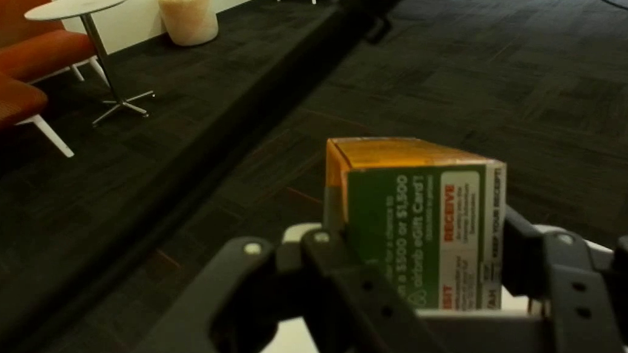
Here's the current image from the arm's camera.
Check if point (570, 312) is closer to camera than point (561, 70). True or false?

true

Any box in view? True or false?

true

